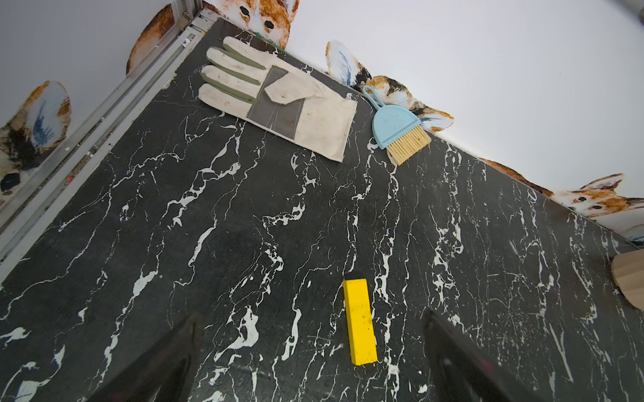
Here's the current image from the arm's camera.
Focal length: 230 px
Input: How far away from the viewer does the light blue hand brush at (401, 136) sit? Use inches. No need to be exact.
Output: Seen from the camera, the light blue hand brush at (401, 136) lies at a depth of 17 inches.
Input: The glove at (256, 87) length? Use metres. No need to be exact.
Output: Physically, the glove at (256, 87) is about 0.24 metres in length.
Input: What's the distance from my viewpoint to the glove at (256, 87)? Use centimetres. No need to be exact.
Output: The camera is separated from the glove at (256, 87) by 36 centimetres.
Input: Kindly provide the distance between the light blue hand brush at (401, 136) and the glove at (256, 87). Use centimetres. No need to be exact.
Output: Measured in 3D, the distance from the light blue hand brush at (401, 136) to the glove at (256, 87) is 27 centimetres.
